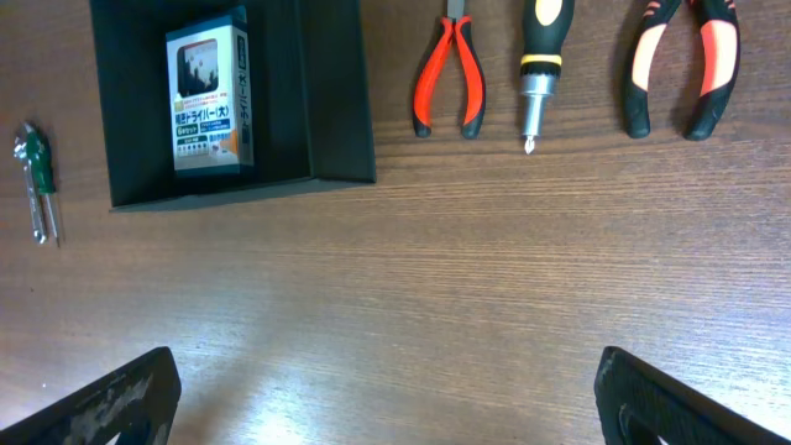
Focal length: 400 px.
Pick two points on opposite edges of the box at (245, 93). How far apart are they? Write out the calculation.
Physical size ≈ 21.3 cm
Edges: (102, 108), (366, 81)
Apparent size = sqrt((366 - 102)^2 + (108 - 81)^2) = 265 px
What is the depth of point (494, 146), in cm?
28.0
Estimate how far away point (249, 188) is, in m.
0.26
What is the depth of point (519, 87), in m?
0.27
